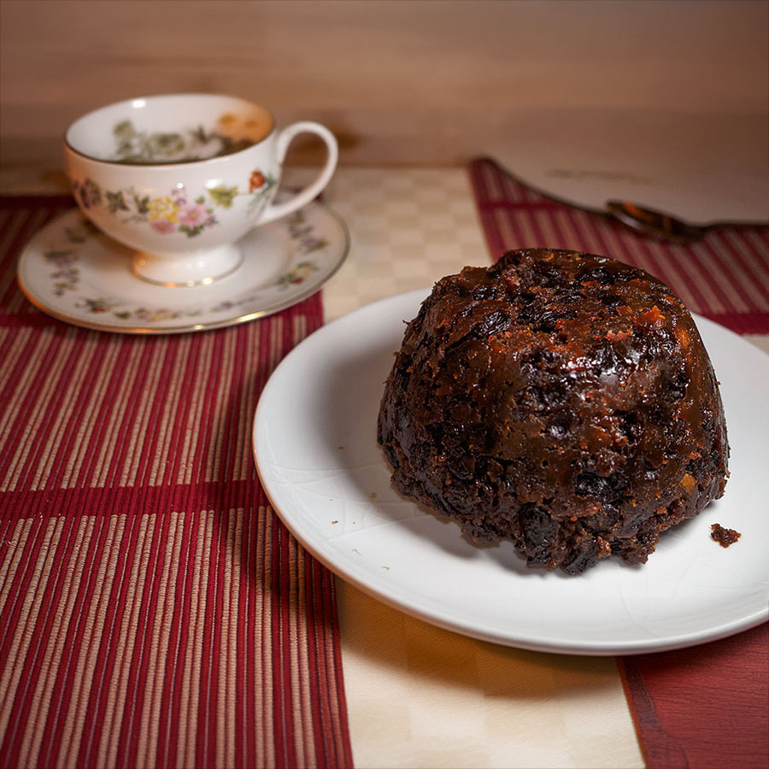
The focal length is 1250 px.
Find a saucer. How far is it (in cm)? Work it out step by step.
Location: (149, 308)
Endpoints: (23, 287), (343, 259)
Size in pixels = sqrt((343 - 23)^2 + (287 - 259)^2) = 321 px
Actual size: about 13.9 cm
Depth = focal length * actual size / size in pixels = 1250 * 13.9 / 321 = 54.1 cm
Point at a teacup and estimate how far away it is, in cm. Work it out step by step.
Location: (184, 179)
Endpoints: (72, 181), (331, 176)
Size in pixels = sqrt((331 - 72)^2 + (181 - 176)^2) = 259 px
Actual size: about 11.0 cm
Depth = focal length * actual size / size in pixels = 1250 * 11.0 / 259 = 53.1 cm
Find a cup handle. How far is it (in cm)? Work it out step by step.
Location: (320, 178)
Endpoints: (279, 218), (319, 124)
Size in pixels = sqrt((319 - 279)^2 + (218 - 124)^2) = 102 px
Actual size: about 4.5 cm
Depth = focal length * actual size / size in pixels = 1250 * 4.5 / 102 = 55.1 cm
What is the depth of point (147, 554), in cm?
41.7
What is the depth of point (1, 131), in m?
0.638
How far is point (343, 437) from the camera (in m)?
0.439
